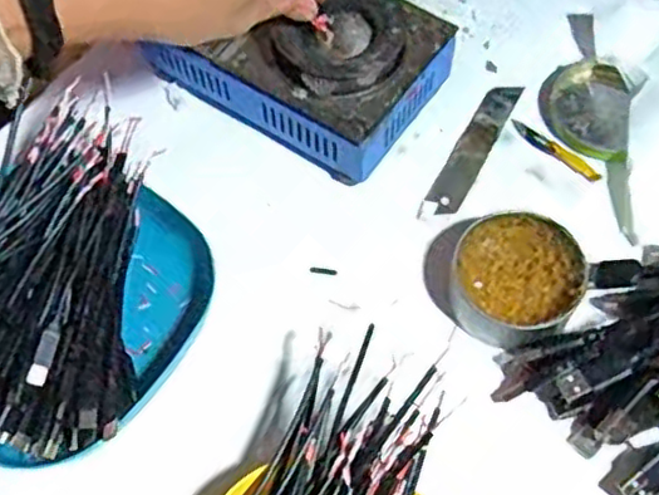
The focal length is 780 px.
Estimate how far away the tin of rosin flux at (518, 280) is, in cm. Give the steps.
Edge pixels: (448, 280), (588, 280)
Actual size parallel to the image plane ≈ 6.8 cm
Apparent size = 588 - 448 = 140 px
Distance from the camera = focal length × actual size / apparent size = 780 × 6.8 / 140 = 37.9 cm
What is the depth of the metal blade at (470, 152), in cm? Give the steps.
Edge pixels: (509, 86), (434, 214)
Actual size parallel to the image plane ≈ 8.3 cm
Apparent size = √((509 - 434)² + (214 - 86)²) = 148 px
Distance from the camera = focal length × actual size / apparent size = 780 × 8.3 / 148 = 43.7 cm
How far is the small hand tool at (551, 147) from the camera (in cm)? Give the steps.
Edge pixels: (512, 124), (600, 179)
Actual size parallel to the image plane ≈ 5.8 cm
Apparent size = √((600 - 512)² + (179 - 124)²) = 104 px
Distance from the camera = focal length × actual size / apparent size = 780 × 5.8 / 104 = 43.5 cm
